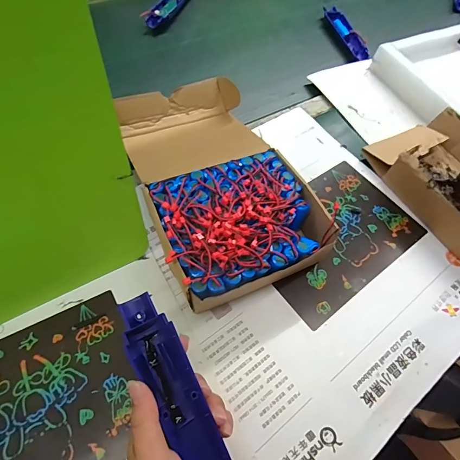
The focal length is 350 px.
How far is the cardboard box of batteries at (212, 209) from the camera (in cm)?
42.6
